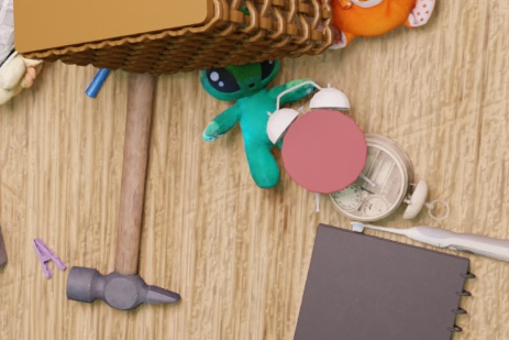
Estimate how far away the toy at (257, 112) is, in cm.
107.0
